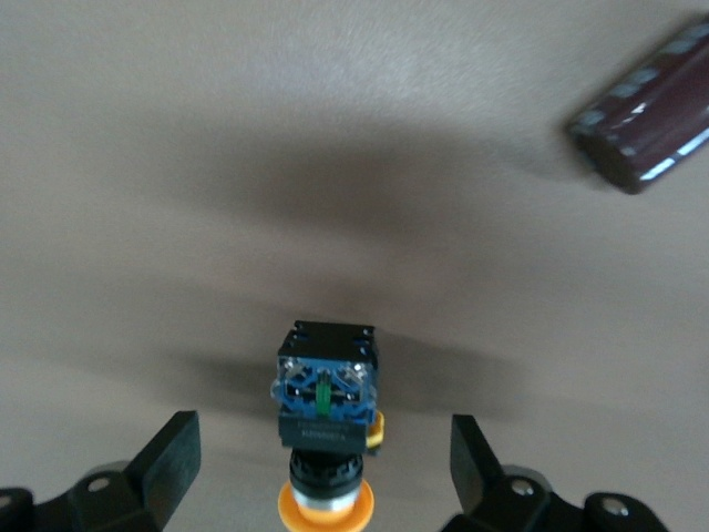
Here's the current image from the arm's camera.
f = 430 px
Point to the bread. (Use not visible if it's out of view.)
not visible

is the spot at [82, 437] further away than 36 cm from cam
Nope

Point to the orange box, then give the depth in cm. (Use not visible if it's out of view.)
not visible

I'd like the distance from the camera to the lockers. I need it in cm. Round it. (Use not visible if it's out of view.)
not visible

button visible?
Yep

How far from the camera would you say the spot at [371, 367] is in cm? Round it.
15 cm

